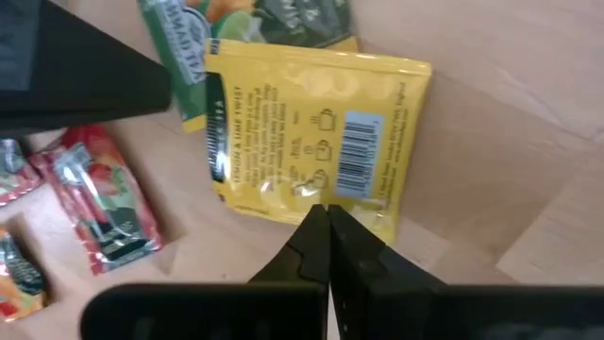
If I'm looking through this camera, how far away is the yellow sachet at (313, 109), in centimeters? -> 10 cm.
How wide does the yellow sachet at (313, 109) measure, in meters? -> 0.07 m.
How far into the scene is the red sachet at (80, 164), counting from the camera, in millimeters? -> 155 mm.
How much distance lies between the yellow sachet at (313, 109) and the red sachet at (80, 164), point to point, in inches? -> 5 in.
